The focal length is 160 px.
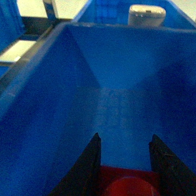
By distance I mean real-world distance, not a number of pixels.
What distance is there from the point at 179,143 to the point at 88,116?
0.691ft

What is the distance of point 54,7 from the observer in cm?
73.5

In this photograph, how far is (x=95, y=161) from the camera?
74mm

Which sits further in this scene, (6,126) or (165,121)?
(165,121)

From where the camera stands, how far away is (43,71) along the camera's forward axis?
253mm

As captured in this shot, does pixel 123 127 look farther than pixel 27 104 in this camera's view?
Yes

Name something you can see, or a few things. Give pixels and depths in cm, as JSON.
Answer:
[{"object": "red block", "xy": [128, 184], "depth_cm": 6.6}]

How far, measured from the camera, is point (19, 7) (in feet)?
2.620

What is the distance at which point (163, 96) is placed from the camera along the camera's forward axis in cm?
42.8

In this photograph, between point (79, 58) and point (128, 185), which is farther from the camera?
point (79, 58)

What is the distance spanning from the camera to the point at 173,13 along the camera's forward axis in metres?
0.569

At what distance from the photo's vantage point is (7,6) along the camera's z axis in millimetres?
675

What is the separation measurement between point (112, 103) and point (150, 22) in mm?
347

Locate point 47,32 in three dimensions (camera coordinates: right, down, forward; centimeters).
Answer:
(-20.9, -27.1, 69.8)

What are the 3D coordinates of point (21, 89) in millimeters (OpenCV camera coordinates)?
(-90, -9, 201)

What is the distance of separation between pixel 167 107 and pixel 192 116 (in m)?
0.063

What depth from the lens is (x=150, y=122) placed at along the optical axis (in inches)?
14.68

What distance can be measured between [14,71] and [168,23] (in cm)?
55.6
